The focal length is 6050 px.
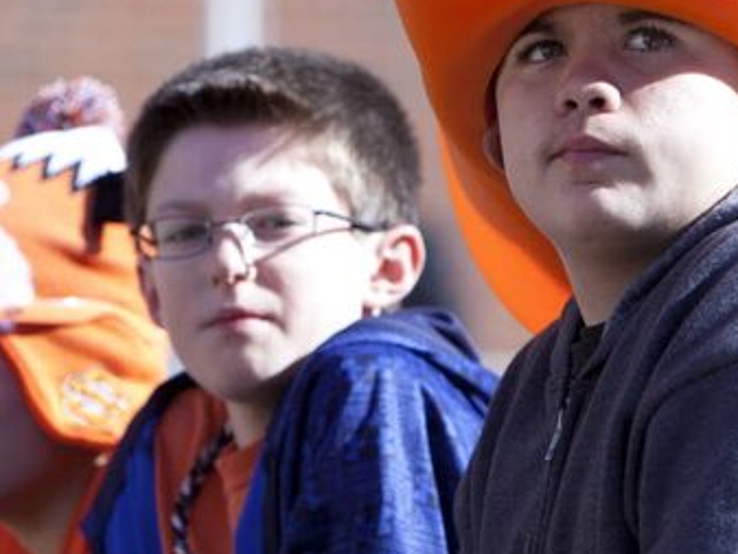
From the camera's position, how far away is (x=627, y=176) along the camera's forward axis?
529 cm

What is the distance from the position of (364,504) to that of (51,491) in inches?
82.7

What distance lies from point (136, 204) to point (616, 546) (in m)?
2.83

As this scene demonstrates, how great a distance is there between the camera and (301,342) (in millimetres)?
7333

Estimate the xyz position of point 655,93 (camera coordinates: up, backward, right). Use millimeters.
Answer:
(163, -5366, 254)

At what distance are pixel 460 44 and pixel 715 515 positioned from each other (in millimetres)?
1224

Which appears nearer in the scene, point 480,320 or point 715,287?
point 715,287

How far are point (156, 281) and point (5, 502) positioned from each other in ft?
3.72

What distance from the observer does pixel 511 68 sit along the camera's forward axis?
5.63 meters

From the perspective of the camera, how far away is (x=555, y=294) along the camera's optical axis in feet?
21.2

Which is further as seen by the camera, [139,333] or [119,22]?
[119,22]

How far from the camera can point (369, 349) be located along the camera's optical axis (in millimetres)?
6915

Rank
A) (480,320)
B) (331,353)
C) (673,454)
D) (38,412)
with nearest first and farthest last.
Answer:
1. (673,454)
2. (331,353)
3. (38,412)
4. (480,320)

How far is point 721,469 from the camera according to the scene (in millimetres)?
4629

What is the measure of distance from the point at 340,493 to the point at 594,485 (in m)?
1.56

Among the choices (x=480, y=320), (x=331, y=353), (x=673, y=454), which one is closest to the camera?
(x=673, y=454)

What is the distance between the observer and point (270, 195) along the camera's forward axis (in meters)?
7.41

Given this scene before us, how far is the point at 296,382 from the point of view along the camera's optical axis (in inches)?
273

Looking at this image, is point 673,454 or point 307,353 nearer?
point 673,454

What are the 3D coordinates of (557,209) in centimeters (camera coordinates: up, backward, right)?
(6, -536, 17)

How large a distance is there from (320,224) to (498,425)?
1663mm

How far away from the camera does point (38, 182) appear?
8.91 metres

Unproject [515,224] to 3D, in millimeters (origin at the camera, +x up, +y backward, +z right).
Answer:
(55, -6304, 153)
